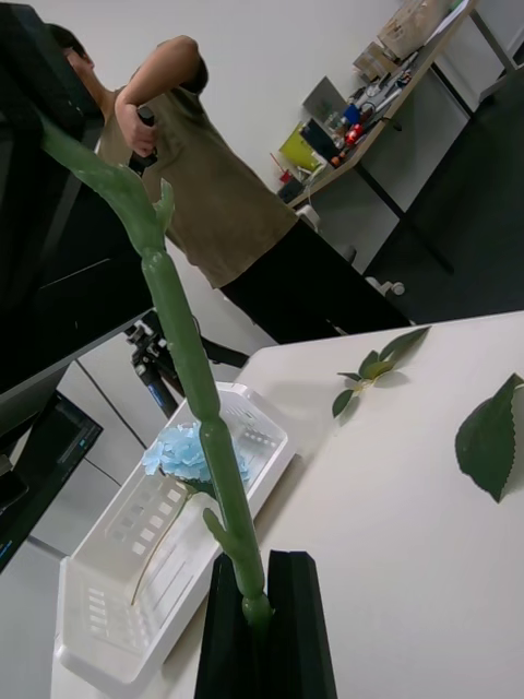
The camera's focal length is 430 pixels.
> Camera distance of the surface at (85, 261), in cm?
It's roughly 12.4 cm from the lens.
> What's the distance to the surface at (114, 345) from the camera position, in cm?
It's about 219.3 cm away.
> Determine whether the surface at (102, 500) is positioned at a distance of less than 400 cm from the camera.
yes
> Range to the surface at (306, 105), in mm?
That's 2487 mm.
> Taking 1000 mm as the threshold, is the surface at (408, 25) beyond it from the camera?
yes
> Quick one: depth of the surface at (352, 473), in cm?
Approximately 47.2 cm.
